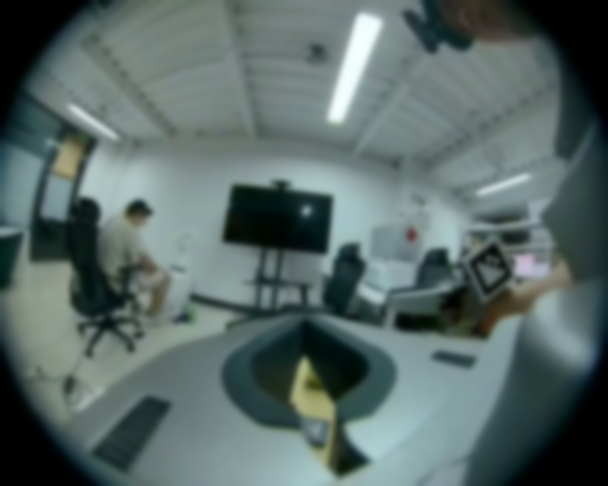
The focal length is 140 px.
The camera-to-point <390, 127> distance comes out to 207 cm.
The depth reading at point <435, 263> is 165 cm.
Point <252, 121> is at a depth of 208 cm.
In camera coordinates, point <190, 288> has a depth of 218 cm.
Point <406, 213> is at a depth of 267 cm.
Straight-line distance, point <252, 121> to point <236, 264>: 270 cm.
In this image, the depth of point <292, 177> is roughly 260 cm.
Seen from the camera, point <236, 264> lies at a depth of 239 cm.
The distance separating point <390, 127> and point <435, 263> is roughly 258 cm.
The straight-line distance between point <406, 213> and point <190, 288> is 458 cm.
